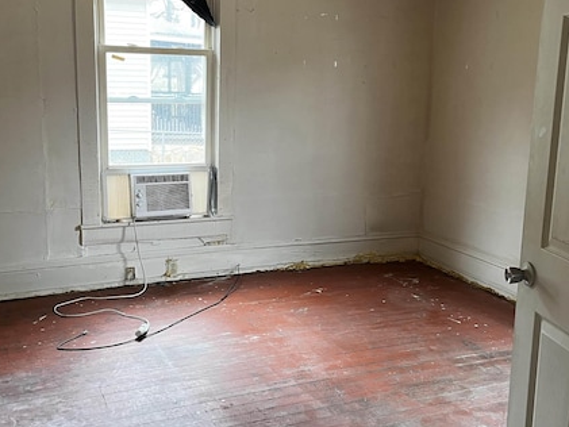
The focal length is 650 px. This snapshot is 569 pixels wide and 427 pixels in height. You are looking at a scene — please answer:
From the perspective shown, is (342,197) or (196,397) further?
(342,197)

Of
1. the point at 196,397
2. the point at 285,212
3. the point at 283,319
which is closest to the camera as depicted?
the point at 196,397

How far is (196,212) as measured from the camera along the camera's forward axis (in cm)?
489

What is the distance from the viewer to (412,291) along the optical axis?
4819 mm

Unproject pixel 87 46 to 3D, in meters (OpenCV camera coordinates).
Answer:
(-1.30, -1.10, 4.28)

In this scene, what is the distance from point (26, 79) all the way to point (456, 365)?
124 inches

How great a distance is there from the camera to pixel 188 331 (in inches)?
154

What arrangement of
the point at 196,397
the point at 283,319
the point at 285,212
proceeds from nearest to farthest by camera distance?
the point at 196,397, the point at 283,319, the point at 285,212

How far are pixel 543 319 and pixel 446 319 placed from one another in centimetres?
253

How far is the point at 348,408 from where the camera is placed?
304cm

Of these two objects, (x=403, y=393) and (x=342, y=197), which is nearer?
(x=403, y=393)

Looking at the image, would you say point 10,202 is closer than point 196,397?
No

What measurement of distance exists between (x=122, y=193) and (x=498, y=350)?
8.84 feet

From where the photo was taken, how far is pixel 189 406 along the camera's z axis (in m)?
3.02

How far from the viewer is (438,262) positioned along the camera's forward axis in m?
5.49

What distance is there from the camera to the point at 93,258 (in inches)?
179

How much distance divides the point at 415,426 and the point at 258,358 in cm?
99

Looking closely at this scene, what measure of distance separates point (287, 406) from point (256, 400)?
154 mm

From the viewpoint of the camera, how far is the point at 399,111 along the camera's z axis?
5426 millimetres

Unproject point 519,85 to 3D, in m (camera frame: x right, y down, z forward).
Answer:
(1.63, -0.89, 4.58)

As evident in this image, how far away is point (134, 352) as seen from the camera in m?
3.60

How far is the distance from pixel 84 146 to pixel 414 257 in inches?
116

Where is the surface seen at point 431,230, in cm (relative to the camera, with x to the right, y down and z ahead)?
(125, 14, 559)
